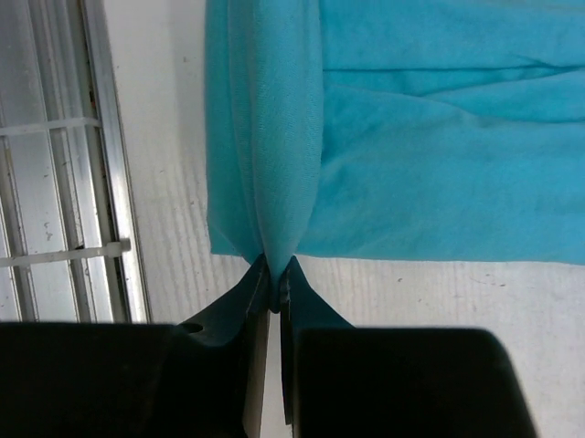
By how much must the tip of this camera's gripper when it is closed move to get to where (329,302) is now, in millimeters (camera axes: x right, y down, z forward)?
(26, 26, 44)

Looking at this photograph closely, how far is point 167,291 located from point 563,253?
0.210 metres

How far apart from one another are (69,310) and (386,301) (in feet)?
0.558

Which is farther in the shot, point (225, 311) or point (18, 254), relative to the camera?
point (18, 254)

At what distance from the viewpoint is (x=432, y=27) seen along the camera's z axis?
0.574ft

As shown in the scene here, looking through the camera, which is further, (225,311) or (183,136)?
(183,136)

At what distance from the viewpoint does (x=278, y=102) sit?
132 mm

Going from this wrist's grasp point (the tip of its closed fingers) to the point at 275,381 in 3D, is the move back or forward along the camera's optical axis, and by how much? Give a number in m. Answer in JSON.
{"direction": "back", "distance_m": 0.097}

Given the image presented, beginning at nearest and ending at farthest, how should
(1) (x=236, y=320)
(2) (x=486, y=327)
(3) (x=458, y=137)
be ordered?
(1) (x=236, y=320) → (3) (x=458, y=137) → (2) (x=486, y=327)

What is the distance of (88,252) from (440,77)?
0.204 m

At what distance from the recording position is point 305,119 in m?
0.139

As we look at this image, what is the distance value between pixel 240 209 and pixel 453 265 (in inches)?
4.69

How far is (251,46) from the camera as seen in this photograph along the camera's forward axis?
129 mm

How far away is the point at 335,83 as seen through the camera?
0.586 feet

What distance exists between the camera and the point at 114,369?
0.031 metres

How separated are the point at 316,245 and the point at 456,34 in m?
0.126

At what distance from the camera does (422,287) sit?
0.195 meters

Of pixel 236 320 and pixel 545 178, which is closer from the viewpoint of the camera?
pixel 236 320

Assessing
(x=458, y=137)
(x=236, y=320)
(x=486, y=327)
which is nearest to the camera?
(x=236, y=320)

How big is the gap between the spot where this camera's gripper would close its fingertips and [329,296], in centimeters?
5.5

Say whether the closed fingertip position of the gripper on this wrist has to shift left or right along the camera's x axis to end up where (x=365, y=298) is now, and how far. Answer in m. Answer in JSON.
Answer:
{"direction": "right", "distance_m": 0.046}

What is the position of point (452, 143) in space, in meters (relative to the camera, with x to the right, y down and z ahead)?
(0.078, -0.039, 0.174)

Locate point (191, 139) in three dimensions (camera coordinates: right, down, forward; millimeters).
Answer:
(-52, -44, 183)

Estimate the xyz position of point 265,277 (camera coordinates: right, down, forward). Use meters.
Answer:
(-0.009, 0.017, 0.115)

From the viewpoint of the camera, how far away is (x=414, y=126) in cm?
17.3

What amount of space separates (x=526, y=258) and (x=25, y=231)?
0.864 feet

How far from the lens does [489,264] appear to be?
0.642ft
